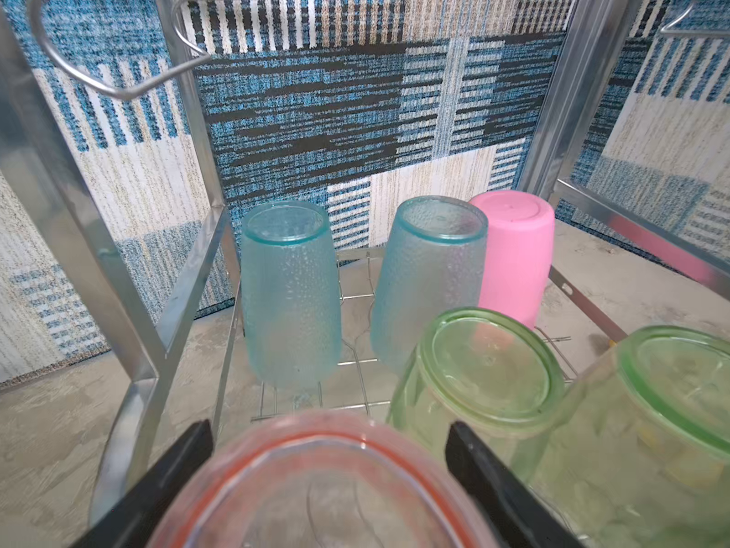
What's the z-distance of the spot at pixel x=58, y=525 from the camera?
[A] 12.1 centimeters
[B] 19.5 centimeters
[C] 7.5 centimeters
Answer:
B
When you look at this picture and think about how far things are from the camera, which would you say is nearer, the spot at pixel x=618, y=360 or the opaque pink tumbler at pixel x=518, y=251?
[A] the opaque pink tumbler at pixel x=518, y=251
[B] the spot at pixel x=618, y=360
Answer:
B
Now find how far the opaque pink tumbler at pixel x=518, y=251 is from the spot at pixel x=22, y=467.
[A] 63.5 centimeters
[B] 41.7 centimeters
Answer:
B
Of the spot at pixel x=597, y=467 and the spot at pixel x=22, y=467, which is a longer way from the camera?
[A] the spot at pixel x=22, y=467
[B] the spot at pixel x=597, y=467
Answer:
A
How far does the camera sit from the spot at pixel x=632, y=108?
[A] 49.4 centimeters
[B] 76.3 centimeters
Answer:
A
